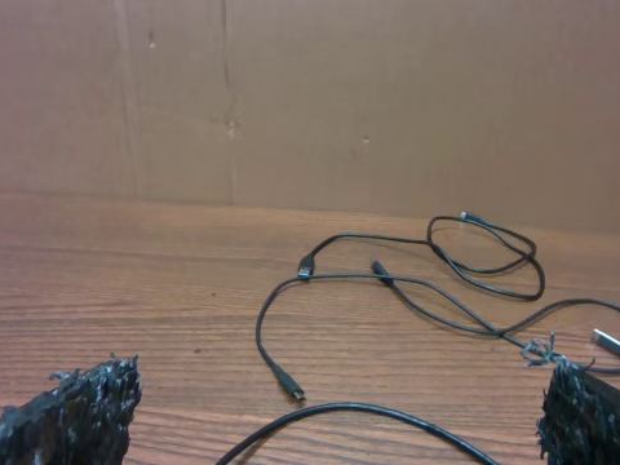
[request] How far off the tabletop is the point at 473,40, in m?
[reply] roughly 0.251 meters
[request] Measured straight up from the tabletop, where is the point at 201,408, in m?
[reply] roughly 0.000 meters
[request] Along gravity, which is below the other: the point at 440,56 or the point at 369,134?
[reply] the point at 369,134
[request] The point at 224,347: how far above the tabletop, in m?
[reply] roughly 0.000 meters
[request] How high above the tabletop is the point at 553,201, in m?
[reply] roughly 0.040 meters
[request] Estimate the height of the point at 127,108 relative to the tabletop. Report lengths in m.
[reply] roughly 0.137 meters
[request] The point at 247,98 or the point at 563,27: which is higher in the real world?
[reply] the point at 563,27
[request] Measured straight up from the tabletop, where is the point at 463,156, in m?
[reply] roughly 0.099 meters
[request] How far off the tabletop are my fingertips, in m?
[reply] roughly 0.179 meters
